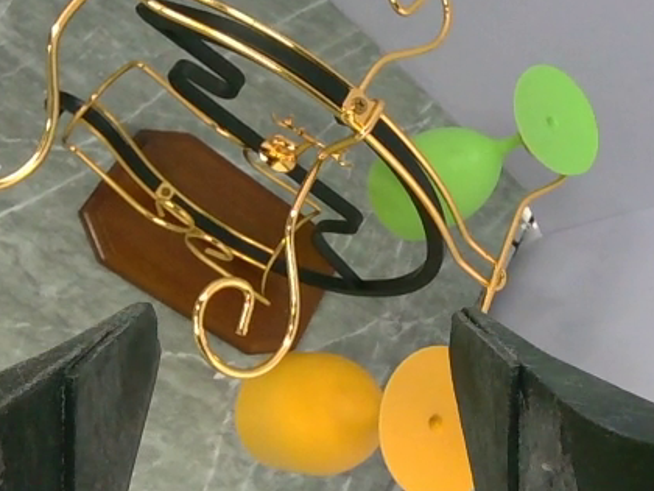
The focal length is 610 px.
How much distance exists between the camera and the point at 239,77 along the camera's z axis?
0.310 metres

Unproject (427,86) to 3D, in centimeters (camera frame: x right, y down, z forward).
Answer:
(11.2, -17.8, 68.4)

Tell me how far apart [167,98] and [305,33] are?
0.171 meters

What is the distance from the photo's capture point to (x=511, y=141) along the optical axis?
0.423 metres

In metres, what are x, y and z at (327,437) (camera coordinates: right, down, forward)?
(0.000, 0.111, 0.356)

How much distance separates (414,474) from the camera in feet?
0.942

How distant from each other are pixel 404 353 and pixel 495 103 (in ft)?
0.922

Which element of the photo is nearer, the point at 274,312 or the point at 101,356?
the point at 101,356

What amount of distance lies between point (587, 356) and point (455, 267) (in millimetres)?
165

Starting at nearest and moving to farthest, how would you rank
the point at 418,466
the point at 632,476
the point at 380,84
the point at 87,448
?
the point at 632,476
the point at 87,448
the point at 418,466
the point at 380,84

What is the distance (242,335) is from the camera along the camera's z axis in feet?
1.722

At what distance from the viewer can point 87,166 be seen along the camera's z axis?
50.3 centimetres

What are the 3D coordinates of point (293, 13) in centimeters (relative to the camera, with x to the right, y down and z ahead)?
(-3.4, -23.9, 62.8)

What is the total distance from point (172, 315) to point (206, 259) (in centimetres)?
5.5

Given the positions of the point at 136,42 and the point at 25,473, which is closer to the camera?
the point at 25,473

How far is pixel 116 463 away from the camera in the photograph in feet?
0.393

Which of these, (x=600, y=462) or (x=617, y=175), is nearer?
(x=600, y=462)

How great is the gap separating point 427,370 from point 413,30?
0.440 meters

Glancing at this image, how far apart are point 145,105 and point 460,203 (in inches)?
11.23

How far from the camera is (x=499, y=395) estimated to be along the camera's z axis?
0.109m

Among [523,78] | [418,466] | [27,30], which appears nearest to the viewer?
[418,466]

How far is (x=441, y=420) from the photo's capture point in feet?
0.981

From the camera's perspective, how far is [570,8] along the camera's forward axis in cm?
52.3
